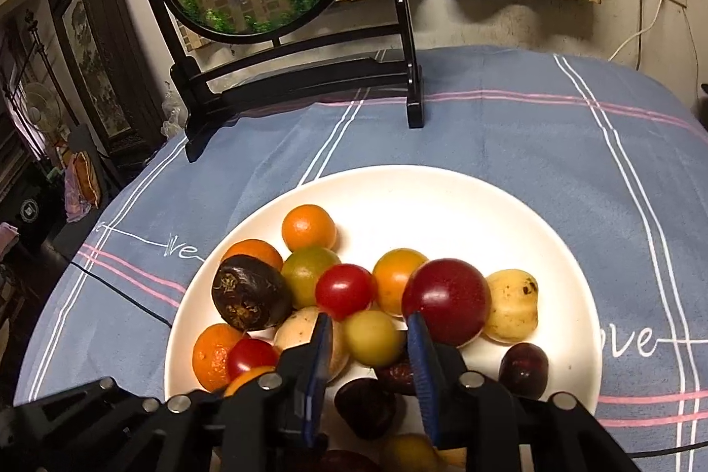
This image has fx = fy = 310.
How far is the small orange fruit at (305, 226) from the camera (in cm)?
21.1
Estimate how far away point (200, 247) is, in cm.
26.2
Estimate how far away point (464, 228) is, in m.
0.202
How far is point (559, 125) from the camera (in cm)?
26.3
